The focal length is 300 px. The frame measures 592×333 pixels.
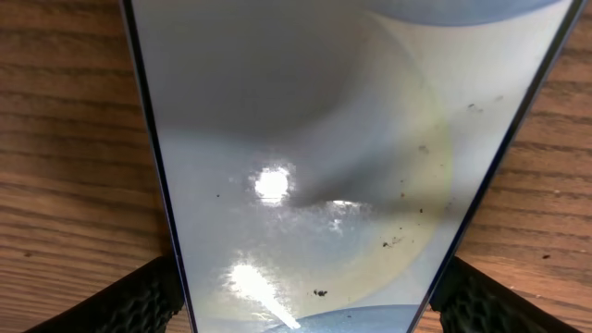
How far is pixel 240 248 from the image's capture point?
8.1 centimetres

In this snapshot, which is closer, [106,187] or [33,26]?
[33,26]

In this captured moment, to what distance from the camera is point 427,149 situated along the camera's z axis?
0.211 feet

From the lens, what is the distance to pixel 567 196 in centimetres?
8.1

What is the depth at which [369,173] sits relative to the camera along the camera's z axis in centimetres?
6.8

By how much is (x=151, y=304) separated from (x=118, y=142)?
44 millimetres

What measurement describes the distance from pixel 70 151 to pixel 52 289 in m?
0.063

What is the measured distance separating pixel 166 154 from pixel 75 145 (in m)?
0.027

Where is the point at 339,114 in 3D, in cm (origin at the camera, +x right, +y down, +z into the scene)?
(0.8, -1.1, 6.0)

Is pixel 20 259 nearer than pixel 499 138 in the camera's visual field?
No

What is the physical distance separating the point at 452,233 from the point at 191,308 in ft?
0.275

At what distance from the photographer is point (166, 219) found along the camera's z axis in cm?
8.6

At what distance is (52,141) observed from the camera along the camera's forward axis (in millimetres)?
73

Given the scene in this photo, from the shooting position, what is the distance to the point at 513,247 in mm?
92

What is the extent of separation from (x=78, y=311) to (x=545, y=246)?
125mm

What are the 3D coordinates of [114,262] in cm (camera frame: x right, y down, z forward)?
(-5.9, 3.1, 9.7)

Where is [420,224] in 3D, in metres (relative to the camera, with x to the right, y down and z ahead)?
(0.031, 0.014, 0.076)

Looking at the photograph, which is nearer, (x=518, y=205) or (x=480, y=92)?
(x=480, y=92)

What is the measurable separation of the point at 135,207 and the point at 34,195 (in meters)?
0.028

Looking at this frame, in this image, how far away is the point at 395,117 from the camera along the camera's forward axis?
6.0cm

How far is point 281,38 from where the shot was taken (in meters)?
0.053
